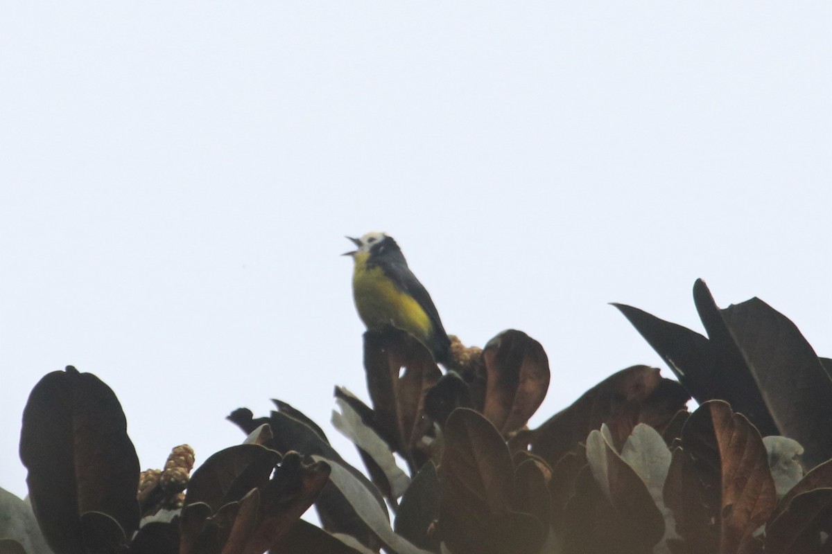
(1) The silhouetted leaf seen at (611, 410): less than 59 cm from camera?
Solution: no
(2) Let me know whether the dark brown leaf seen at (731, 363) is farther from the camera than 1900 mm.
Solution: no
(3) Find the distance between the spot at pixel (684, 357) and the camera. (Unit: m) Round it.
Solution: ~0.93 m
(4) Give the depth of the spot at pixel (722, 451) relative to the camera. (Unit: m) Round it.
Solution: ~0.88 m
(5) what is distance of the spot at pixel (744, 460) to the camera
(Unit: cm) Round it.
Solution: ~88 cm
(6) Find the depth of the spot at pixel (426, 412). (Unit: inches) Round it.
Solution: ~37 in
